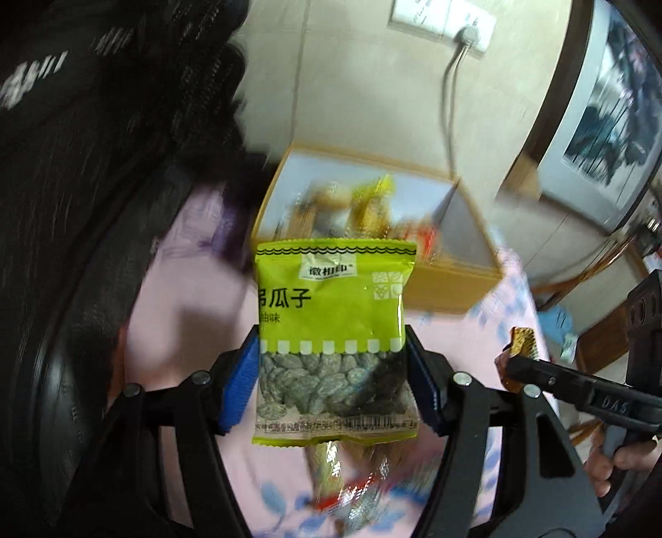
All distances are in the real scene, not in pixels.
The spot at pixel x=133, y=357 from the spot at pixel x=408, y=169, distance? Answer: My estimate is 52.1 cm.
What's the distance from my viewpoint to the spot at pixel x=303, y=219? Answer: The spot at pixel x=303, y=219 sits about 41.1 cm away.
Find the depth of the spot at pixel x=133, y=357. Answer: Its depth is about 23.7 cm.
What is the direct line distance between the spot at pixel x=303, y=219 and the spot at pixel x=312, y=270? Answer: 31.5 cm or so.
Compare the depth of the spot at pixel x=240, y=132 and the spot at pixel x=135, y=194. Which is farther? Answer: The spot at pixel x=240, y=132 is the more distant one.
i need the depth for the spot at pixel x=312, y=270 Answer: About 10.8 cm from the camera.
